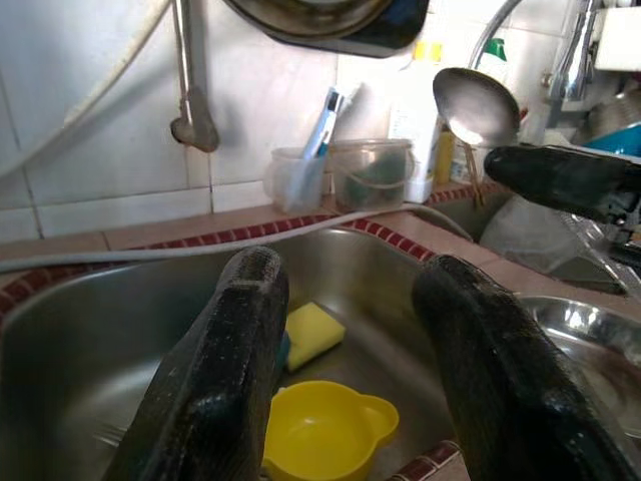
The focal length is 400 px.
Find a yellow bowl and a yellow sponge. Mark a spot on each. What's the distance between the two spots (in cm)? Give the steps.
Yellow bowl: at (328, 428), depth ≈ 37.0 cm
Yellow sponge: at (314, 331), depth ≈ 51.5 cm
Gap in the image plane ≈ 5.8 cm
Depth gap = 51.5 - 37.0 = 14.5 cm
Total distance = sqrt(gap in the image plane^2 + depth gap^2) = sqrt(5.8^2 + 14.5^2) = 15.6 cm
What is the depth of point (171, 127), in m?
0.456
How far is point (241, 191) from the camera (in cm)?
53.9
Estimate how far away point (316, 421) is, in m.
0.375
